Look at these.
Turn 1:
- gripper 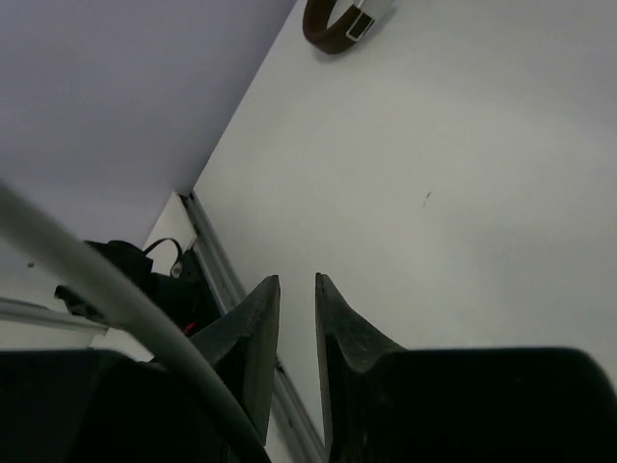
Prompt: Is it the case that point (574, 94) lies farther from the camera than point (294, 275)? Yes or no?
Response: No.

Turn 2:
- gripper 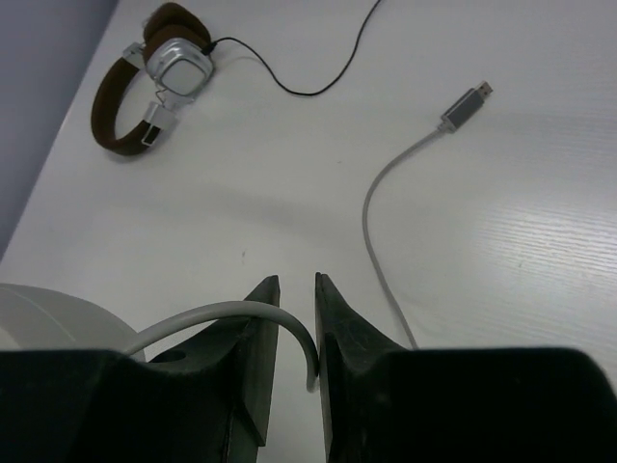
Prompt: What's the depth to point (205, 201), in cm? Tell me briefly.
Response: The distance from the camera to point (205, 201) is 43.2 centimetres.

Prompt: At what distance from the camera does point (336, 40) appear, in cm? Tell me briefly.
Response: The distance between the lens and point (336, 40) is 41.8 centimetres.

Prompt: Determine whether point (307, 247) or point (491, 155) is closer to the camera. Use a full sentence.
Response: In the comparison between point (307, 247) and point (491, 155), the closer to the camera is point (491, 155).

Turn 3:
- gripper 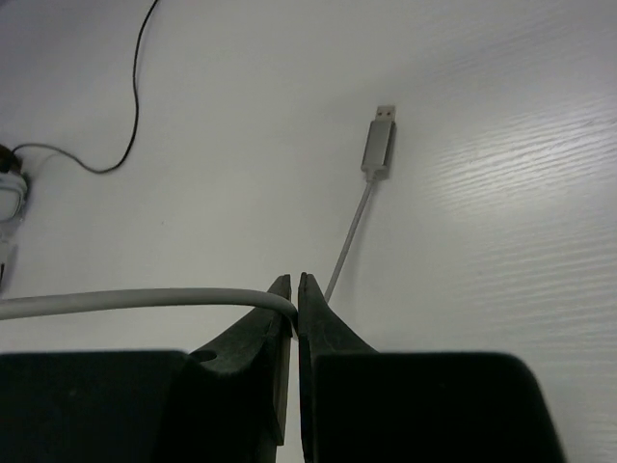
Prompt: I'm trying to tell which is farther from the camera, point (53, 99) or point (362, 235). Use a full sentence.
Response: From the camera's viewpoint, the farther of point (53, 99) and point (362, 235) is point (53, 99).

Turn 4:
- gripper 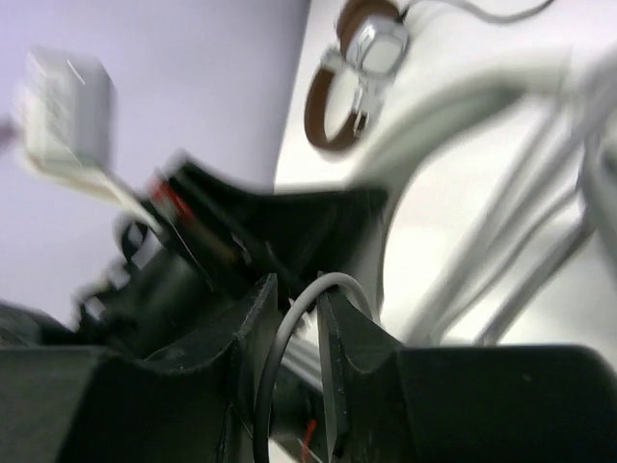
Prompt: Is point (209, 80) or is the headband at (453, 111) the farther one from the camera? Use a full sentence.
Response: Comparing point (209, 80) with the headband at (453, 111), the object at greater depth is point (209, 80).

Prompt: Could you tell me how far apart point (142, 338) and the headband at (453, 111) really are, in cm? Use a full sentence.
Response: The estimated distance from the headband at (453, 111) to point (142, 338) is 17.6 centimetres.

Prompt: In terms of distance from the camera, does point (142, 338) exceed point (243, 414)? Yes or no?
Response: Yes.

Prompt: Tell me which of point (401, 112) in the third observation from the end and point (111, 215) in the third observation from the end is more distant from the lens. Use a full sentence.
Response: For point (401, 112) in the third observation from the end versus point (111, 215) in the third observation from the end, the deeper object is point (111, 215) in the third observation from the end.

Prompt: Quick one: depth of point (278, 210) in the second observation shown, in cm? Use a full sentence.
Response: The range from the camera to point (278, 210) in the second observation shown is 38.6 centimetres.

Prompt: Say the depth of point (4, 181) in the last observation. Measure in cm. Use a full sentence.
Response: Measured from the camera, point (4, 181) in the last observation is 54.6 centimetres away.

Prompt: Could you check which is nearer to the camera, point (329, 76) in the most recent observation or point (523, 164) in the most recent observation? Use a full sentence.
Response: Between point (329, 76) in the most recent observation and point (523, 164) in the most recent observation, the one closer to the camera is point (523, 164) in the most recent observation.

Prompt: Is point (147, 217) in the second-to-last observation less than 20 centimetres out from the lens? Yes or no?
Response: No.

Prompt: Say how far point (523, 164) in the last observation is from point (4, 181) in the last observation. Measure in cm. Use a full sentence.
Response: The distance separating point (523, 164) in the last observation and point (4, 181) in the last observation is roughly 66.3 centimetres.

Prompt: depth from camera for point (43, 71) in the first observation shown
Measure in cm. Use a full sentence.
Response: Measured from the camera, point (43, 71) in the first observation shown is 54.2 centimetres away.

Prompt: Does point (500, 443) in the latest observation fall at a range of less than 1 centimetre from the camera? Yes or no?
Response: No.

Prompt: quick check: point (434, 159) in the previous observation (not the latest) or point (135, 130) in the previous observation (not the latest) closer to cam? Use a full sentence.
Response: Of the two, point (434, 159) in the previous observation (not the latest) and point (135, 130) in the previous observation (not the latest), the one nearest the camera is point (434, 159) in the previous observation (not the latest).

